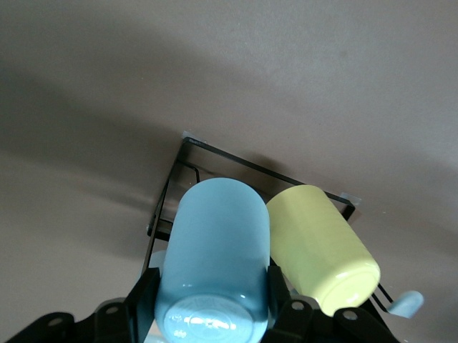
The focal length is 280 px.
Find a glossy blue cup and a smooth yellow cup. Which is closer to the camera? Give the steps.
Glossy blue cup: at (215, 264), depth ≈ 13.1 cm
Smooth yellow cup: at (323, 246), depth ≈ 20.5 cm
Compare the depths: 13.1 < 20.5
Closer: glossy blue cup
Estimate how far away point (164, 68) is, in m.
0.266
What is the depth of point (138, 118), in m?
0.284
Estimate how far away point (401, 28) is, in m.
0.273
